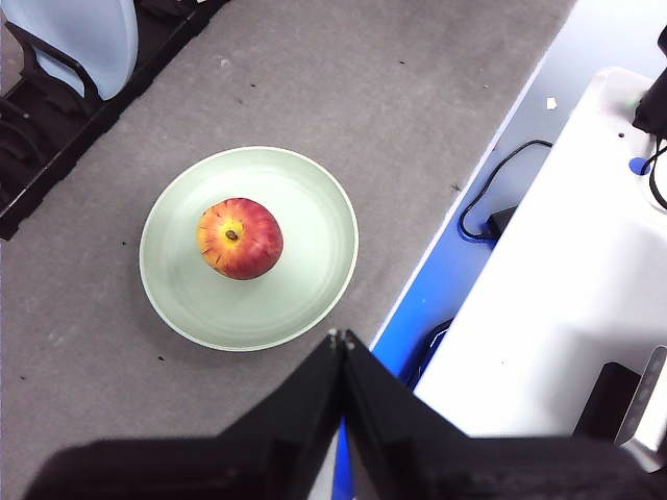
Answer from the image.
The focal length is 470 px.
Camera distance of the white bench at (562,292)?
42.6 cm

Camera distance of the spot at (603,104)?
48.1 cm

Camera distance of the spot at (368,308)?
43.1 cm

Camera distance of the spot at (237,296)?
43.7 cm

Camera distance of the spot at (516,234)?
44.5 cm

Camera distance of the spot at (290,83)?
52.1 cm

